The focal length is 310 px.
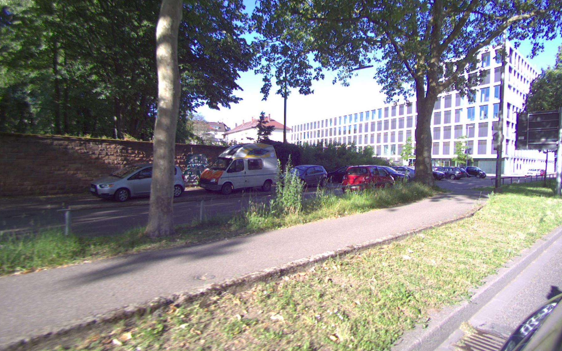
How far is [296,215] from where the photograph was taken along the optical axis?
7.08 meters

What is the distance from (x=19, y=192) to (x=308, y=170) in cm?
1494

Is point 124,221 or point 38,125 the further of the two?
point 38,125

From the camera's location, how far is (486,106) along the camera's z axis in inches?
2462

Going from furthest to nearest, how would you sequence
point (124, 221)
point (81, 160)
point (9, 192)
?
point (81, 160), point (9, 192), point (124, 221)

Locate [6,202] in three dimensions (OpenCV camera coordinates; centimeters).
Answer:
(-1004, 94, 1136)

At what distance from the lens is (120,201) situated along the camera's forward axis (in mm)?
5692

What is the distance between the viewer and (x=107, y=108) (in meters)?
17.7

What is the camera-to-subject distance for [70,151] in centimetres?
1383

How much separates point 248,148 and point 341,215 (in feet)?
33.1

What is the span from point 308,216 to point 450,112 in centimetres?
7426

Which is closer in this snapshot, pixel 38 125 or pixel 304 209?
pixel 304 209

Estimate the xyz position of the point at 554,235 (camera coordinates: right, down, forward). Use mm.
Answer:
(5561, 1177, 6391)

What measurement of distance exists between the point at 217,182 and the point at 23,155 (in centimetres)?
805

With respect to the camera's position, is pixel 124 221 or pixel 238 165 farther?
pixel 238 165

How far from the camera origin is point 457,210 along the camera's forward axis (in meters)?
8.48

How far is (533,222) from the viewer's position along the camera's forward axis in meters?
7.42

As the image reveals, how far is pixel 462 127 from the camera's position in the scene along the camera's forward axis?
221 ft

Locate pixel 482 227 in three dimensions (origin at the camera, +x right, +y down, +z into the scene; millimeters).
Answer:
(4332, 1067, 6744)

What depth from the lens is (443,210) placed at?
8.50 m

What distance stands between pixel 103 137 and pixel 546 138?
921 inches

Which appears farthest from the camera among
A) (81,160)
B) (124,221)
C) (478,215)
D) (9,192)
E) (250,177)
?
(250,177)

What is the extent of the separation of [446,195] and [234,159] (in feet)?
34.7
